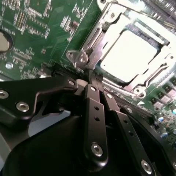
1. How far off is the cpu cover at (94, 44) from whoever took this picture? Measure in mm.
133 millimetres
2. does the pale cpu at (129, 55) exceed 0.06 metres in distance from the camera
yes
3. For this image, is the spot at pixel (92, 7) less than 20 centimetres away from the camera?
yes
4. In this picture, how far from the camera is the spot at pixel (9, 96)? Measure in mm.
72 millimetres
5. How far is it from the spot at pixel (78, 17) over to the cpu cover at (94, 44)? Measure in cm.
2.7 centimetres
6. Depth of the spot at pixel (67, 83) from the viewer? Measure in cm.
10.7 centimetres
